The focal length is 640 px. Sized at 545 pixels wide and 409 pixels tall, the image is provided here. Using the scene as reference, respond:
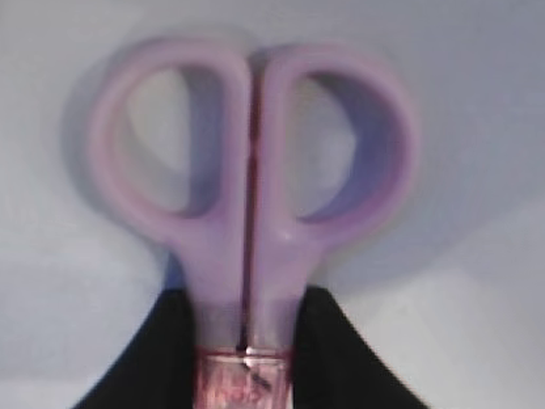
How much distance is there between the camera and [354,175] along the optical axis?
0.106 m

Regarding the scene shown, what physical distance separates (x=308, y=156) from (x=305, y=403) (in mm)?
39

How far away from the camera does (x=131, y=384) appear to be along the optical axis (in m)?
0.086

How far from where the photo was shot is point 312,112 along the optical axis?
3.98 inches

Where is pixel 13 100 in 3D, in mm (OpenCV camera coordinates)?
(-42, -17, 101)

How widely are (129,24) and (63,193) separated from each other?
0.102ft

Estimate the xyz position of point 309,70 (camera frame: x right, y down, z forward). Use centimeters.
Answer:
(0.6, -2.0, 9.6)

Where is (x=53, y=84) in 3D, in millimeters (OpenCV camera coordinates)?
(-35, -19, 100)

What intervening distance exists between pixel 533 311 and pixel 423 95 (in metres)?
0.047

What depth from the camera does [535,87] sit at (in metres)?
0.103

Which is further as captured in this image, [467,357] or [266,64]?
[467,357]

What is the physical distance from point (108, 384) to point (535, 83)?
0.078 m

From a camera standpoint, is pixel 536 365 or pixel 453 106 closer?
pixel 453 106

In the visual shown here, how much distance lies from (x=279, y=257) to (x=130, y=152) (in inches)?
1.17

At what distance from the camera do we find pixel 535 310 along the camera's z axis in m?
0.121

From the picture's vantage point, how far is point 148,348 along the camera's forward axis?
0.095m

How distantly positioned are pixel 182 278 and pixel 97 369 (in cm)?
2.6

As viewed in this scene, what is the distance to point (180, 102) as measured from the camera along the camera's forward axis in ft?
0.326

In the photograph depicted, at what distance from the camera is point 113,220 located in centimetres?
11.0

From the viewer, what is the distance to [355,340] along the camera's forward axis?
98 millimetres
